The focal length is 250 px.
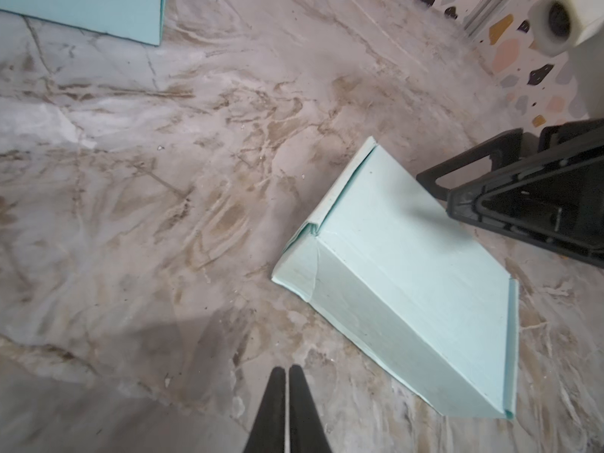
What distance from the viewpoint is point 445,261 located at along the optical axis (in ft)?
0.575

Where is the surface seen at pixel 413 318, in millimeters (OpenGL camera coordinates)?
(60, -47, -141)

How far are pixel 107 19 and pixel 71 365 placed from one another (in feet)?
0.652

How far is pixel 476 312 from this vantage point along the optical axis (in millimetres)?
168

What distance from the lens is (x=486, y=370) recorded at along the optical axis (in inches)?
5.99

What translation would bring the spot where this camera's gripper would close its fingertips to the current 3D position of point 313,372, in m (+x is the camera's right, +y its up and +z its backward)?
(0.013, -0.024, -0.054)

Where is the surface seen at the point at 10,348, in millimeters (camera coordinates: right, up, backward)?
(-117, -46, -92)

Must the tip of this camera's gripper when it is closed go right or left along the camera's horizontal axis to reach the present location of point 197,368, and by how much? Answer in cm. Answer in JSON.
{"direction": "left", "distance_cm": 4.4}

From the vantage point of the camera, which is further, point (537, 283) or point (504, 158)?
point (537, 283)

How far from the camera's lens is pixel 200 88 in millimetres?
195

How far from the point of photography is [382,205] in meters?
0.169

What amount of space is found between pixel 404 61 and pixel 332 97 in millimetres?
206

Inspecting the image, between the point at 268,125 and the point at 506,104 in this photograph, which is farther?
the point at 506,104

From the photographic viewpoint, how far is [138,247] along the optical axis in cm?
12.9

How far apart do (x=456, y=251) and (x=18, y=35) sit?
0.305 meters

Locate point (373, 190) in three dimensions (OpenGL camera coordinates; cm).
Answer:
(4.7, 2.1, -17.2)

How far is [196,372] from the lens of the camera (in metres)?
0.118

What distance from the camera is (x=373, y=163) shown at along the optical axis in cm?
18.5

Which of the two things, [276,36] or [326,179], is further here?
[276,36]

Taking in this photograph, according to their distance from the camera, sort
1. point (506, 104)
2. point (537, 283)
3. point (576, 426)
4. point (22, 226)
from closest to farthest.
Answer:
1. point (22, 226)
2. point (576, 426)
3. point (537, 283)
4. point (506, 104)

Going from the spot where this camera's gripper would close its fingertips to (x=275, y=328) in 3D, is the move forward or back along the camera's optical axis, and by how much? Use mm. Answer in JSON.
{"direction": "forward", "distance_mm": 54}

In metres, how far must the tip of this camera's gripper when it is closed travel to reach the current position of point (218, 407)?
0.050

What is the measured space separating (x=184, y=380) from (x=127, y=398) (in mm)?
23

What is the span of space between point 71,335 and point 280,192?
137 millimetres

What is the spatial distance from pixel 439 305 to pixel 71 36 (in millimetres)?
281

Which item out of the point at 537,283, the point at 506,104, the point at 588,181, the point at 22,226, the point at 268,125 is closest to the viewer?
the point at 22,226

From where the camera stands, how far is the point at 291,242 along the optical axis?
0.156 metres
